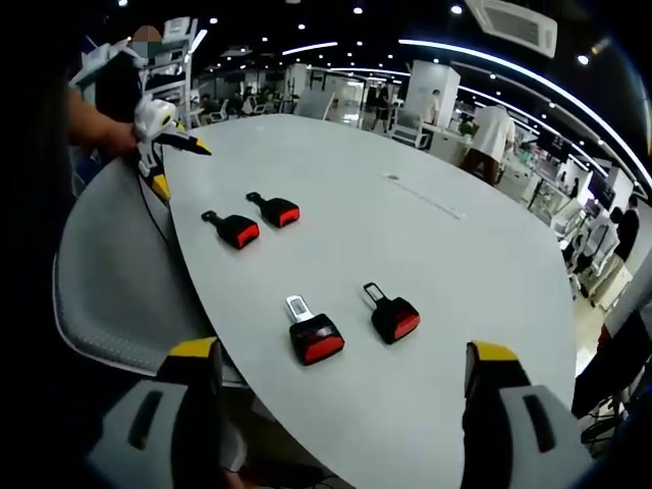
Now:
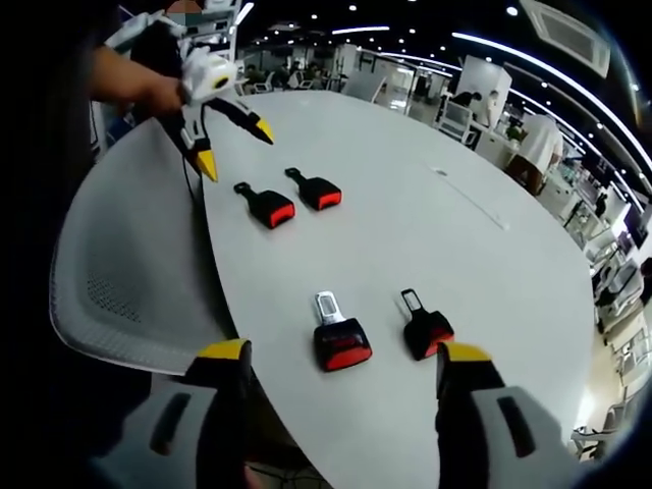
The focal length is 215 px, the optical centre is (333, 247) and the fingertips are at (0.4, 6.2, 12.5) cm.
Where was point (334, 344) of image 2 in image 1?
[309, 339]
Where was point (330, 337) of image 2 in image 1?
[304, 333]
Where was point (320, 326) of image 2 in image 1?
[293, 324]
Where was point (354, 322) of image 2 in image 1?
[323, 317]
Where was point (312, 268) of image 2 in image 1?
[281, 278]
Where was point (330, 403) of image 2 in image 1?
[316, 396]
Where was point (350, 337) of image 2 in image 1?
[322, 330]
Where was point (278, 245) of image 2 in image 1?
[247, 262]
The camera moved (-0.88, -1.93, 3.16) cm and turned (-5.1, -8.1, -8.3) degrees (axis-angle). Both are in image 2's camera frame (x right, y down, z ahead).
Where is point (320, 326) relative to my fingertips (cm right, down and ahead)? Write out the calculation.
Match in image 1: (293, 324)
Lens distortion: small
Without the rotation = (293, 324) rotated by (5.1, 8.1, 8.3) degrees = (316, 298)
Parallax in y = 298 − 326 = -28 px
Pixels from centre = 298 − 247 = 51 px
Depth = (focal length × move down − pixels from centre × move ahead) ÷ parallax = (215 × (-1.93) − 51 × 3.16) ÷ (-28) = (-414.95 − 161.16) ÷ (-28) = -576.11 ÷ (-28) = 20.6 cm
Right of the camera ≈ -1.3 cm
Down from the camera ≈ 7.9 cm
From the fingertips = (right, down, depth) − fingertips = (-1.3, 7.9, 20.6) − (0.4, 6.2, 12.5) = (-1.7, 1.7, 8.1) cm
Between the fingers? no
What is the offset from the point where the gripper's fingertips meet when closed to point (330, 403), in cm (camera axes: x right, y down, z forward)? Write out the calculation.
Match in image 1: (316, 396)
Lens distortion: too large to triangulate
Estimated depth ≈ 16.8 cm
Right of the camera ≈ -0.3 cm
Down from the camera ≈ 15.1 cm
From the fingertips = (right, down, depth) − fingertips = (-0.3, 15.1, 16.8) − (0.4, 6.2, 12.5) = (-0.7, 8.9, 4.3) cm
Between the fingers? no
